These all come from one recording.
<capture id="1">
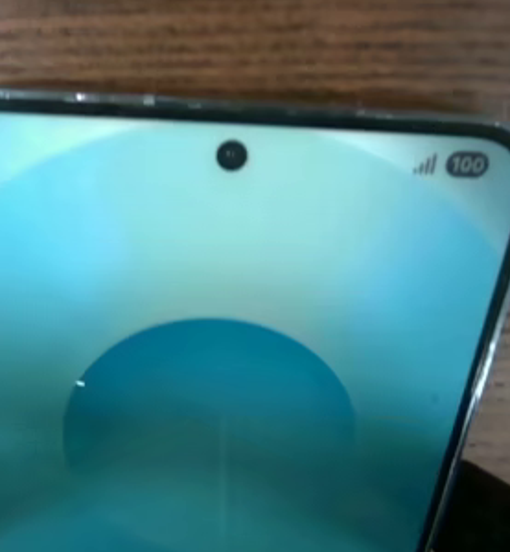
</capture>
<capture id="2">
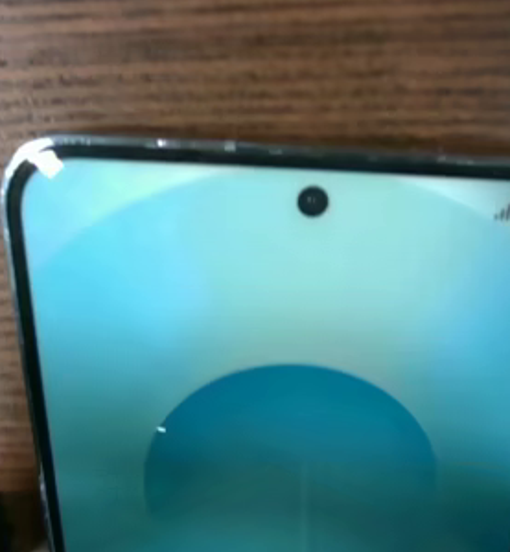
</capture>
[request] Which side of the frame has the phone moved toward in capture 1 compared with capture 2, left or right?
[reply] left
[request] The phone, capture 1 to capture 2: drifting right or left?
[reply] right
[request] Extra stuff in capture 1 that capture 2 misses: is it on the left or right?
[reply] right
